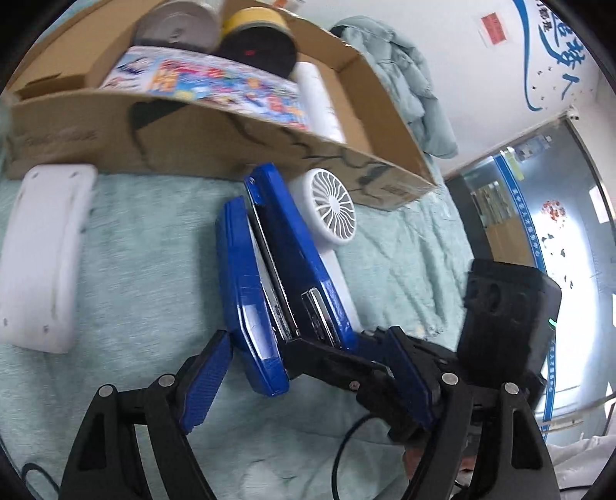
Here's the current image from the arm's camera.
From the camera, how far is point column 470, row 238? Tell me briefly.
It's about 90.6 in away.

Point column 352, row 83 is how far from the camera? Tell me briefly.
I'd estimate 15.5 in.

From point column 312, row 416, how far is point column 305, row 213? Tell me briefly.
I'd say 6.8 in.

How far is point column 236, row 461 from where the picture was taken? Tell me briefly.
Approximately 4.9 in.

